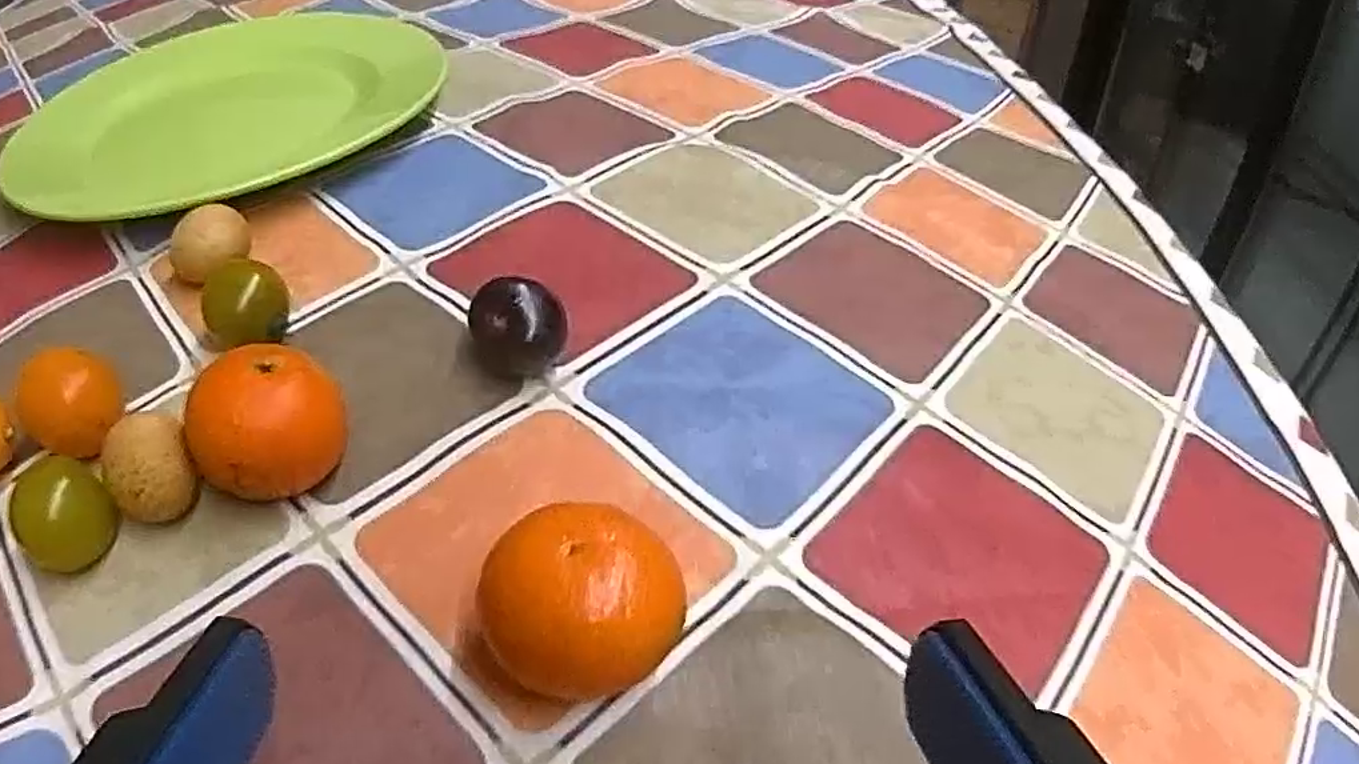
> So between the larger orange seen at (x=580, y=595) and the tan fruit seen at (x=151, y=480), which one is the smaller item in reality?
The tan fruit
> Someone wants to drag the green plate seen at (x=218, y=114) to the larger orange seen at (x=580, y=595). Do they drag it right or left in the picture?
Right
> In the image, going from the green plate seen at (x=218, y=114) to the larger orange seen at (x=580, y=595), is the direction up or down?
Down
> To get to the tan fruit seen at (x=151, y=480), does the larger orange seen at (x=580, y=595) need to travel up or down in the frame?
Up
> Pick the tan fruit seen at (x=151, y=480) as your reference: is the larger orange seen at (x=580, y=595) to the left or to the right in the frame?
Right
> compared to the green plate seen at (x=218, y=114), is the tan fruit seen at (x=151, y=480) farther from or closer to the camera?
Closer
> Is the larger orange seen at (x=580, y=595) a place that the green plate seen at (x=218, y=114) reaches by moving closer to the camera or farther from the camera?
Closer
